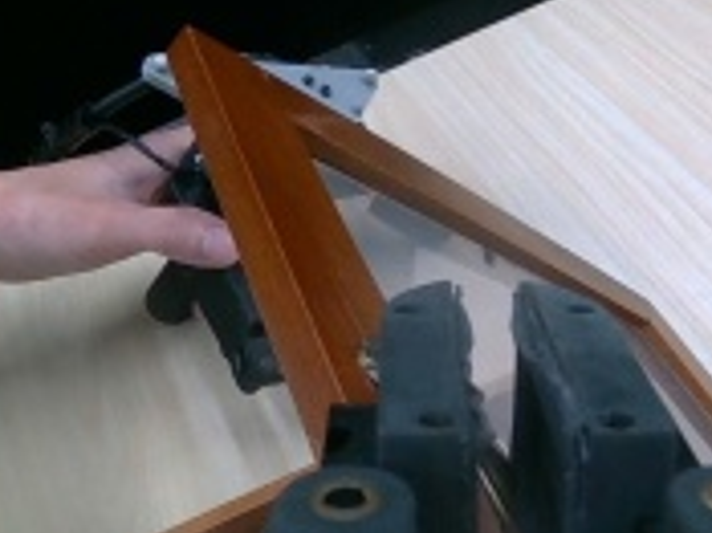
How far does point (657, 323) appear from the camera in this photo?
0.361 metres

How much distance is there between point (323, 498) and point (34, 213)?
32.1 cm

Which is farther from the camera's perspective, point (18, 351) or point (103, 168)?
point (18, 351)

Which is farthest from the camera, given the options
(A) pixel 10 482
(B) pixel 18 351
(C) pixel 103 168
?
(B) pixel 18 351

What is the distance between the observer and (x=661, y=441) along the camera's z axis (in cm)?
7.7

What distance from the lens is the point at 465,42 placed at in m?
0.557

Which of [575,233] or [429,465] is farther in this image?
[575,233]

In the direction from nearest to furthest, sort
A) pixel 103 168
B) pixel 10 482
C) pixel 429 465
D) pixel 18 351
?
1. pixel 429 465
2. pixel 103 168
3. pixel 10 482
4. pixel 18 351

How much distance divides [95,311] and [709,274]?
309 mm

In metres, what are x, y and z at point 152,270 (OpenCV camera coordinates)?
(-0.109, 0.003, 0.486)

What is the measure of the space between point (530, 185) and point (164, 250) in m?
0.202

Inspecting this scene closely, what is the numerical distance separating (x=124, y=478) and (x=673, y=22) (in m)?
0.395

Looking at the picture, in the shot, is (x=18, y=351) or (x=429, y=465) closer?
(x=429, y=465)

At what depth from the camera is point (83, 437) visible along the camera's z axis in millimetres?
416

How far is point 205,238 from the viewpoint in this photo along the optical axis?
34.1cm

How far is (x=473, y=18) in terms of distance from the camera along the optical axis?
3.638 feet

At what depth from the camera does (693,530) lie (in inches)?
2.63

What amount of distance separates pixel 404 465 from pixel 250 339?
0.885 feet

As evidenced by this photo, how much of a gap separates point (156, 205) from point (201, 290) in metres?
0.038

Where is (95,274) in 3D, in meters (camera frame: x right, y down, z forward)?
(-0.142, 0.005, 0.497)

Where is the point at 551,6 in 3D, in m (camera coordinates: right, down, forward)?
(0.125, -0.165, 0.561)

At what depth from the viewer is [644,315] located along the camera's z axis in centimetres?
35.9

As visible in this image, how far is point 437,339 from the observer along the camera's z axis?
0.102 metres
